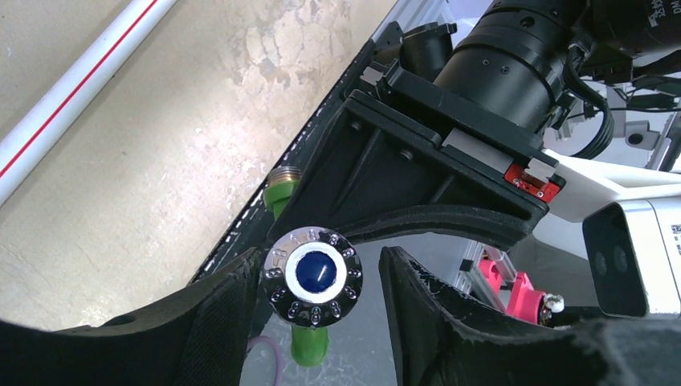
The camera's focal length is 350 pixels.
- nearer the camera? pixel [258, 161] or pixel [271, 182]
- pixel [271, 182]
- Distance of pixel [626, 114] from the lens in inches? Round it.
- 29 inches
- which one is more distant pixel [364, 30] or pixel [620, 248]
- pixel [364, 30]
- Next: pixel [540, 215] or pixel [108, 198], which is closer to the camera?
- pixel [540, 215]
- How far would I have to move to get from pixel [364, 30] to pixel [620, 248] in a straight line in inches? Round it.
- 20 inches
